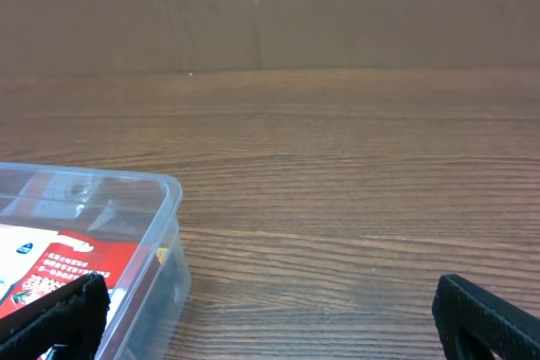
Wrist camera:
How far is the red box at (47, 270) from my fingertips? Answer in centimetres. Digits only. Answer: 21.6
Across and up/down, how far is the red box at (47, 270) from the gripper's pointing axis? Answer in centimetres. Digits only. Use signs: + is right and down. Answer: -15.5, 9.5
